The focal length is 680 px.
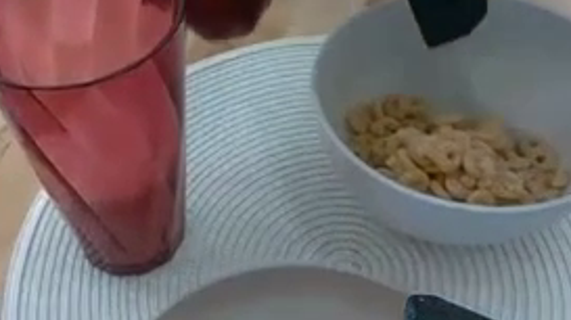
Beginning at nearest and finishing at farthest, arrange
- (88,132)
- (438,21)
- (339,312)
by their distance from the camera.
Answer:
(88,132), (438,21), (339,312)

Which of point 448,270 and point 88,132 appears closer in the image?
point 88,132

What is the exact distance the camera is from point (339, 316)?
34.7 cm

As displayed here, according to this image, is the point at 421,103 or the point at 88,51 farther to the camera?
the point at 421,103

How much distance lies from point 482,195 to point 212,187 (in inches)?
5.70

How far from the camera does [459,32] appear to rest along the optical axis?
30.4 cm

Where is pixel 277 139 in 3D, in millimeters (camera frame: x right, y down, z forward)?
(-7, -13, 428)

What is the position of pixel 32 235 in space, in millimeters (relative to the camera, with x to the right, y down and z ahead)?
(-148, 44, 377)

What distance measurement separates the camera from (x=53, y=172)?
28.1 cm

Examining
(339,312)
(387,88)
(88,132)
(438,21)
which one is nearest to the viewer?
(88,132)

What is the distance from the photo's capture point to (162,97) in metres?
0.27

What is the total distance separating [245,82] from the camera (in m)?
0.46

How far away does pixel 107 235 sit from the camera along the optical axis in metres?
0.32

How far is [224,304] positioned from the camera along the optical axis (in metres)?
0.34

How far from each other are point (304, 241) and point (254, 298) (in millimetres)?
49

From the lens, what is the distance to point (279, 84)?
458mm

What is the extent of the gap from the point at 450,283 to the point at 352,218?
61 millimetres

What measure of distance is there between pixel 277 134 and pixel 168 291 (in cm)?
12.5

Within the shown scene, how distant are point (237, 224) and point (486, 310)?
13.4cm

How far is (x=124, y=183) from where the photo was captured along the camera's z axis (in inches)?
11.46

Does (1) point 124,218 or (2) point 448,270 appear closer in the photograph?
(1) point 124,218

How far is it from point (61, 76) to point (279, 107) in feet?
0.54

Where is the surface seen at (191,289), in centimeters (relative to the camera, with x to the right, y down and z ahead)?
(-4.8, 6.6, 33.9)
